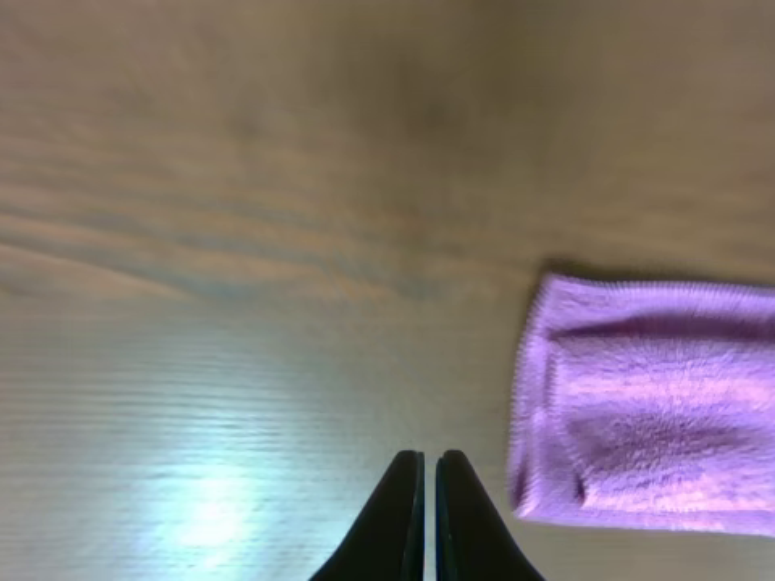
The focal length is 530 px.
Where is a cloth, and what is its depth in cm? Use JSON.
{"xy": [725, 405], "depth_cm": 25.1}
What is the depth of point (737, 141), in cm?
24.4
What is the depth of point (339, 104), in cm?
21.6
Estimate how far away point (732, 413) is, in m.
0.251
